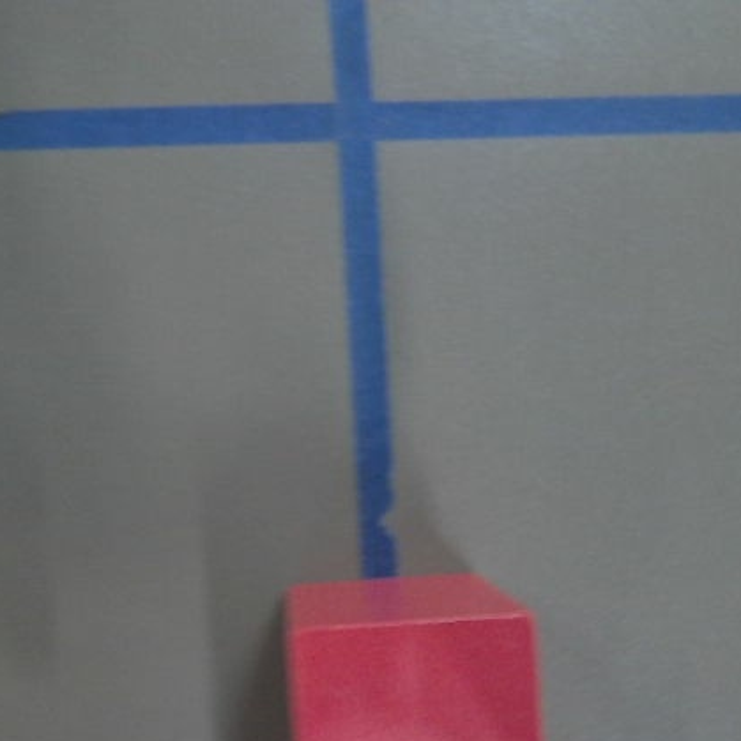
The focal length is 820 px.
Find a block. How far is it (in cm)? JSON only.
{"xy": [412, 671], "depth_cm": 16.5}
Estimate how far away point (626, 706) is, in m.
0.22
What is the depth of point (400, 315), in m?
0.21
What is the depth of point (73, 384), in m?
0.21
